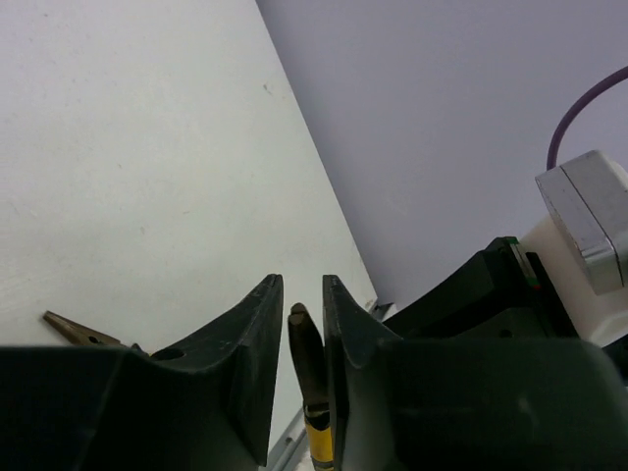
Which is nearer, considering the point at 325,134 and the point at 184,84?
the point at 184,84

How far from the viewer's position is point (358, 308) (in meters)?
0.105

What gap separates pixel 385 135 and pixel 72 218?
55.5 centimetres

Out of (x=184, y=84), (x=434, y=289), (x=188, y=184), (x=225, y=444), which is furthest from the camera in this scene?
(x=184, y=84)

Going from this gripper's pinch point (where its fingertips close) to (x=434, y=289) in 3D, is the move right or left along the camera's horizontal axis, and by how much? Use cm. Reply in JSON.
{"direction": "right", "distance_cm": 6.6}

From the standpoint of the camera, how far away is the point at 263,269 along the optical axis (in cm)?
49.5

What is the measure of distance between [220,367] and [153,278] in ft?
1.050

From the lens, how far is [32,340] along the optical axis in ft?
0.843

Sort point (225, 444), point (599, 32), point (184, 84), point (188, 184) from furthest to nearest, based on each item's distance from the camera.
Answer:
point (599, 32), point (184, 84), point (188, 184), point (225, 444)

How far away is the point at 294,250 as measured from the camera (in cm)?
57.3

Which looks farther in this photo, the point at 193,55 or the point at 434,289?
the point at 193,55

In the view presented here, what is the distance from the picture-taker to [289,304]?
1.707 ft

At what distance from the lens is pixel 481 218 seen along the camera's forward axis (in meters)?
0.691

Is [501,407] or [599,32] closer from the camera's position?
[501,407]

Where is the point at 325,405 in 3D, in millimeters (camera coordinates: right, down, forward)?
(3, 62, 142)

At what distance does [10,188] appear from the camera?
0.274 meters

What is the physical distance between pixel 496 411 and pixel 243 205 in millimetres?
487

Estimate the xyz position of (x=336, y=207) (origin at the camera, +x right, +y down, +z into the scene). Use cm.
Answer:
(3.8, -6.4, 74.8)

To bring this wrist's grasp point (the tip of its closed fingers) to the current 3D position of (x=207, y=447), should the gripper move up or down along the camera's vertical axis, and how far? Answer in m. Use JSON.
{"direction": "down", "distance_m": 0.018}

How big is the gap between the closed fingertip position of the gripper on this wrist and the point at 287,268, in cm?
39.5

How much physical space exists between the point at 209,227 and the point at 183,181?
58mm

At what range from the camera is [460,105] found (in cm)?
65.5

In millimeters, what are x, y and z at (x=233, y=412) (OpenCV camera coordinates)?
(-15, 32, 70)

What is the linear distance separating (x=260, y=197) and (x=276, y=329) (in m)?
0.419

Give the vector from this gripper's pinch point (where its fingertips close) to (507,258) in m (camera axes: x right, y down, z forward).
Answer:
(0.095, -0.008, 0.029)

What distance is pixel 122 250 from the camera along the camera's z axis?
0.334 metres

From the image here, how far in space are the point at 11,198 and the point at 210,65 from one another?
0.348m
